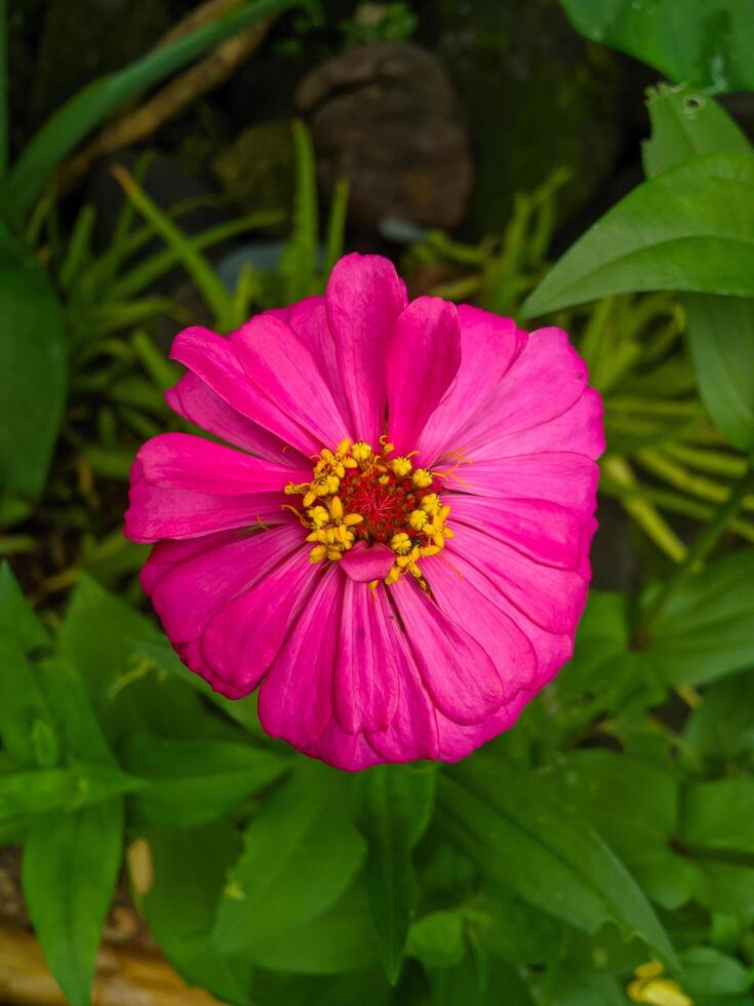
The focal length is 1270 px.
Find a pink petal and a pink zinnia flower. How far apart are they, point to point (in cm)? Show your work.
Pink petal: pixel (364, 335), depth ≈ 18.7 cm
Pink zinnia flower: pixel (372, 517), depth ≈ 19.8 cm
Gap across the image ≈ 2.7 cm
Depth gap = 19.8 - 18.7 = 1.1 cm
Distance = √(gap across the image² + depth gap²) = √(2.7² + 1.1²) = 2.9 cm
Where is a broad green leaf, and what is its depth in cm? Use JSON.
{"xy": [543, 849], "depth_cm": 21.6}
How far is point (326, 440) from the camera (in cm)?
19.4
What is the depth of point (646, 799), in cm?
25.5
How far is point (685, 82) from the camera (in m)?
0.21
